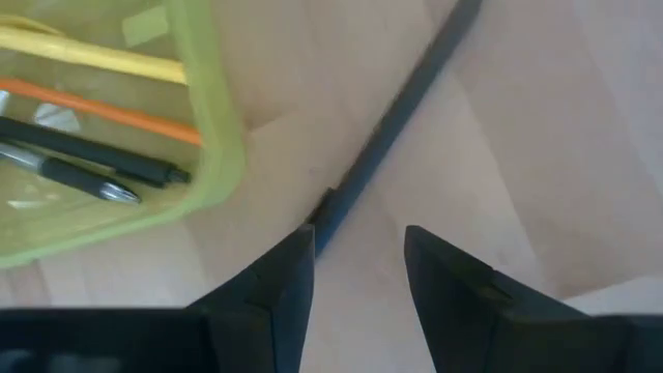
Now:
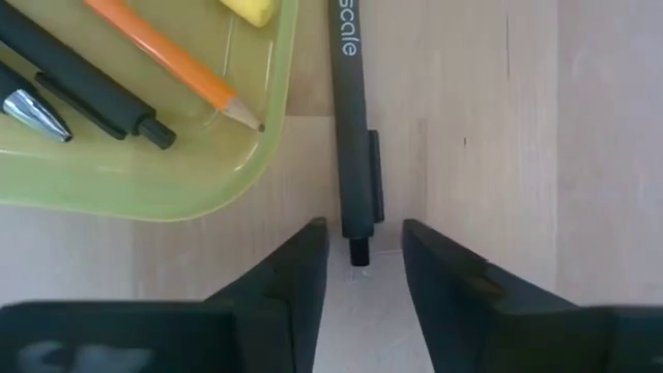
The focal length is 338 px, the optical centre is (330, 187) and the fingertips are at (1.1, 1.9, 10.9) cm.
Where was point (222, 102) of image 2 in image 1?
[196, 141]
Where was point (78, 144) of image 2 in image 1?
[146, 201]
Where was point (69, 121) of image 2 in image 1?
[138, 191]
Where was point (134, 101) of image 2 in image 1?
[162, 163]
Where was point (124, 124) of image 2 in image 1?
[160, 179]
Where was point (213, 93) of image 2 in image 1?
[191, 138]
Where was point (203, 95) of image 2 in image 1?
[189, 143]
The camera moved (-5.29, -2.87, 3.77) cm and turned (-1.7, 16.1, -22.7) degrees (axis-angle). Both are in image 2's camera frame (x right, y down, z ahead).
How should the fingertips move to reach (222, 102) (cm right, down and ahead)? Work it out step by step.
In image 1: (196, 141)
Lens distortion: small
Without the rotation = (196, 141) rotated by (1.7, -16.1, 22.7) degrees = (108, 45)
Disparity in x = 108 - 222 = -114 px
Pixels from centre = 108 - 330 = -222 px
Depth = (focal length * move right - pixels from centre * move ahead) / disparity = (338 * (-5.29) - (-222) * 3.77) / (-114) = (-1788.02 - (-836.94)) / (-114) = -951.08 / (-114) = 8.3 cm
Right of the camera = (x - centre x) * depth / focal length = (222 - 330) * 8.3 / 338 = -2.7 cm
Down from the camera = (y - centre y) * depth / focal length = (102 - 187) * 8.3 / 338 = -2.1 cm
From the fingertips = (right, down, depth) - fingertips = (-2.7, -2.1, 8.3) - (1.1, 1.9, 10.9) = (-3.8, -4.0, -2.6) cm
If I closed now, would that point be between the fingertips? no
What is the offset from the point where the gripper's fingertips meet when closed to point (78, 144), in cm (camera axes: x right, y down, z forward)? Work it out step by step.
In image 1: (146, 201)
Lens distortion: small
Without the rotation = (146, 201) rotated by (1.7, -16.1, 22.7) degrees = (12, 83)
Disparity in x = 12 - 78 = -66 px
Pixels from centre = 12 - 330 = -318 px
Depth = (focal length * move right - pixels from centre * move ahead) / disparity = (338 * (-5.29) - (-318) * 3.77) / (-66) = (-1788.02 - (-1198.86)) / (-66) = -589.16 / (-66) = 8.9 cm
Right of the camera = (x - centre x) * depth / focal length = (78 - 330) * 8.9 / 338 = -6.6 cm
Down from the camera = (y - centre y) * depth / focal length = (144 - 187) * 8.9 / 338 = -1.1 cm
From the fingertips = (right, down, depth) - fingertips = (-6.6, -1.1, 8.9) - (1.1, 1.9, 10.9) = (-7.7, -3.0, -2.0) cm
If I closed now, would that point be between the fingertips? no
